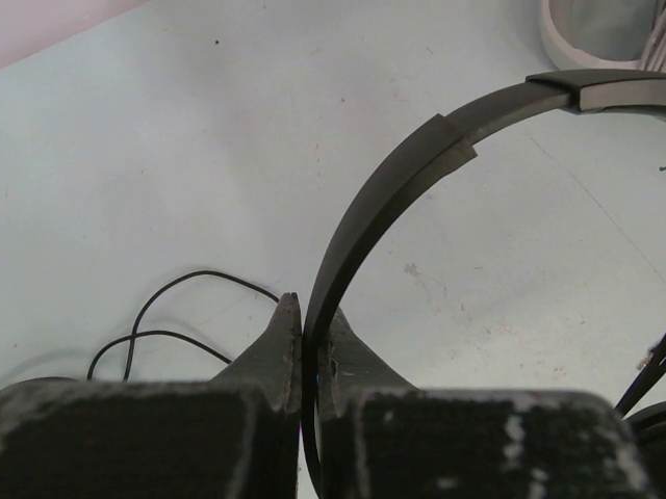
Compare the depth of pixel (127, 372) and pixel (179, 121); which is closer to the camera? pixel (127, 372)
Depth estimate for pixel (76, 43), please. approximately 20.3 inches
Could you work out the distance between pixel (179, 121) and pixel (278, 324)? approximately 16.2 inches
